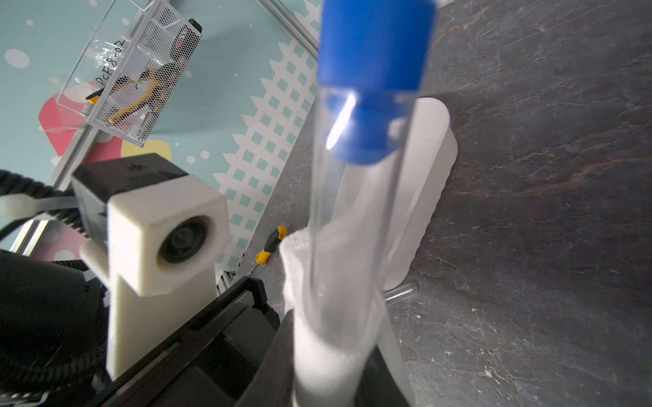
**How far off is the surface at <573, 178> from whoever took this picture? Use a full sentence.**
The distance between the lens and the surface at <573, 178> is 212 mm.

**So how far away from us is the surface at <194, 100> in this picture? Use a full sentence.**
The surface at <194, 100> lies at roughly 604 mm from the camera.

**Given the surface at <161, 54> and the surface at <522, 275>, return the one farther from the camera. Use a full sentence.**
Between the surface at <161, 54> and the surface at <522, 275>, the more distant from the lens is the surface at <161, 54>.

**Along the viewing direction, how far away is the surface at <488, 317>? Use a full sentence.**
Seen from the camera, the surface at <488, 317> lies at a depth of 219 mm.

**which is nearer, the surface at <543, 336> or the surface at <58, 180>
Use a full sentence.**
Comparing the surface at <543, 336> with the surface at <58, 180>, the nearer to the camera is the surface at <543, 336>.

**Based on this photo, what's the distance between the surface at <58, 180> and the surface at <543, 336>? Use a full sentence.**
The distance from the surface at <58, 180> to the surface at <543, 336> is 798 mm.

